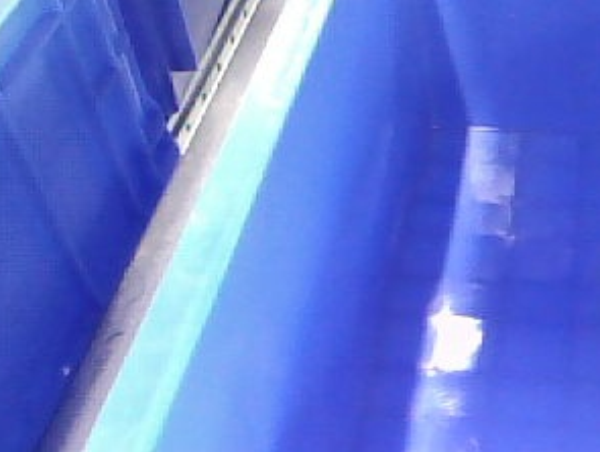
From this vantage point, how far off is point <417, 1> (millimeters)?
That's 538 mm.

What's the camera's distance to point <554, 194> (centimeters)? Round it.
Depth: 54 cm.

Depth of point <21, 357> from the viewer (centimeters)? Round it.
Maybe 45 cm.

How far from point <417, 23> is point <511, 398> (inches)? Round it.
Estimated: 8 in.

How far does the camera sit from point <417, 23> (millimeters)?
About 543 mm.

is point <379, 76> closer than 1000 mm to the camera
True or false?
true

